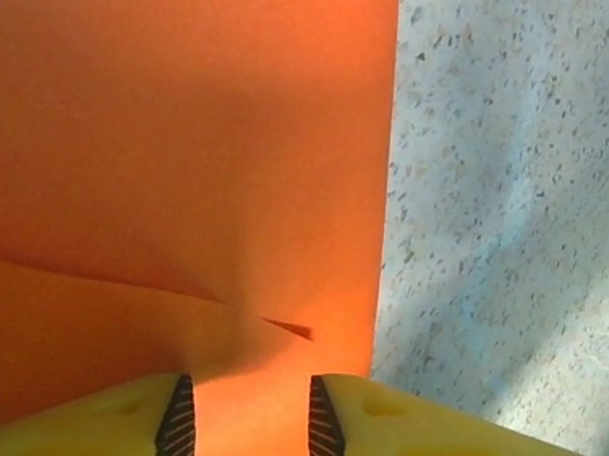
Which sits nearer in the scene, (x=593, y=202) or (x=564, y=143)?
(x=564, y=143)

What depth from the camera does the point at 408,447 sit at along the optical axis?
0.235 ft

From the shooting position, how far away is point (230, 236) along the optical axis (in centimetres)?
8.8

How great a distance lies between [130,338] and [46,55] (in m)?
0.038

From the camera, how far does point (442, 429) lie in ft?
0.245

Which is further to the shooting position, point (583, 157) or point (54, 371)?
point (583, 157)

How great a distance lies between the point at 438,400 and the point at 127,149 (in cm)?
12.8

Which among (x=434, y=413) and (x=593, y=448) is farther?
(x=593, y=448)

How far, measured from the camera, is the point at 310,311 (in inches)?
4.27

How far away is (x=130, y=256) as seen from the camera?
0.250 feet

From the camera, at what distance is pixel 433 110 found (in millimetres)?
124

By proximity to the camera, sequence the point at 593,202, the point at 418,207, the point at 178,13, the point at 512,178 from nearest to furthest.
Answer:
the point at 178,13, the point at 418,207, the point at 512,178, the point at 593,202

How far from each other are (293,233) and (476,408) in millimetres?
124

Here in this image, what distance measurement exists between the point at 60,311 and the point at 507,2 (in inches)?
4.32

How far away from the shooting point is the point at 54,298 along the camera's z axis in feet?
0.231

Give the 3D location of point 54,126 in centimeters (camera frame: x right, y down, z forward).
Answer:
(-2.6, -1.1, 6.3)

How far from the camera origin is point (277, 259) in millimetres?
98

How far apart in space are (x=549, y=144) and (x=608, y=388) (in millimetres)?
212

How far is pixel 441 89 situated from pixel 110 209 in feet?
0.248

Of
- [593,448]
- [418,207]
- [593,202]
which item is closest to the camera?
[418,207]

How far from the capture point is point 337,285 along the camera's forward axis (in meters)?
0.112

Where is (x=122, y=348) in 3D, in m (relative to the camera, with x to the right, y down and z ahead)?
(-0.023, 0.015, 0.081)

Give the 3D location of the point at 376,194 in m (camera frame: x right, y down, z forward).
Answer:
(0.012, -0.006, 0.113)
